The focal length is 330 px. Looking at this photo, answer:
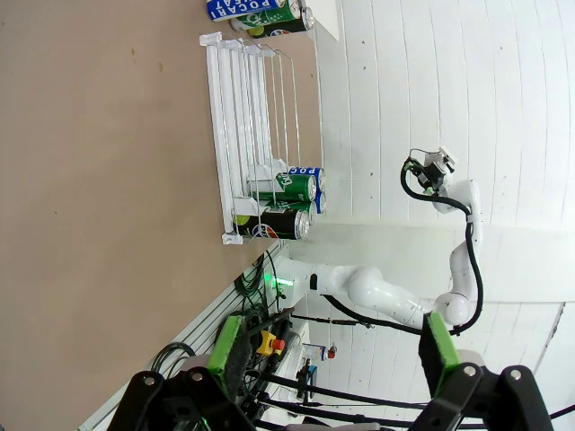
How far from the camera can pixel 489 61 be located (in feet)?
5.036

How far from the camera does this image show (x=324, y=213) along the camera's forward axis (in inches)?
89.17

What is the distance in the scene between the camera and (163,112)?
427 millimetres

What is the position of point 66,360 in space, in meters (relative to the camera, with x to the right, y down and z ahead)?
(-0.250, 0.162, 0.286)

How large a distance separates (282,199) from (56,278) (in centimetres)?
44.7

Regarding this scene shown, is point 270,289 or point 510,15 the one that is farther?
point 510,15

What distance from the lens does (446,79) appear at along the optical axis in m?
1.679

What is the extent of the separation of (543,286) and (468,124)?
4.169 feet

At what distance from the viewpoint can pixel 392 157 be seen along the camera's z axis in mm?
1949

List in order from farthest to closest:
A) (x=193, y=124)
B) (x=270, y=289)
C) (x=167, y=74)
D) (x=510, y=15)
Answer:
(x=510, y=15) > (x=270, y=289) > (x=193, y=124) > (x=167, y=74)

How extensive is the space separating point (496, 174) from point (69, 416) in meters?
2.180

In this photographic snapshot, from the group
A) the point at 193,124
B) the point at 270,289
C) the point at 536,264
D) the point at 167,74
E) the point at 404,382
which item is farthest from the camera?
the point at 404,382

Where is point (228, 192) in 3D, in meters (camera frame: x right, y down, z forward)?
(-0.104, -0.048, 0.591)

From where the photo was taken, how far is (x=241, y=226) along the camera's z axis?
600 millimetres

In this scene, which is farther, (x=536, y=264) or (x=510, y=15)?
(x=536, y=264)

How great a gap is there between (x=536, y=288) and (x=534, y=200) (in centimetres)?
64.5

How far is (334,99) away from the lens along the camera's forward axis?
1.998 m

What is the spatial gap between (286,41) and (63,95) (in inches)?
27.37

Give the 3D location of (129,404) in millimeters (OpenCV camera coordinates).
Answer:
(-52, 62, 88)

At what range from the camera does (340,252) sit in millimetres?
2199

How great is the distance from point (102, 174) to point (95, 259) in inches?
3.93

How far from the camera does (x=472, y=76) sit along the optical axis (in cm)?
160.9

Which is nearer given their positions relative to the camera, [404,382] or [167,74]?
[167,74]
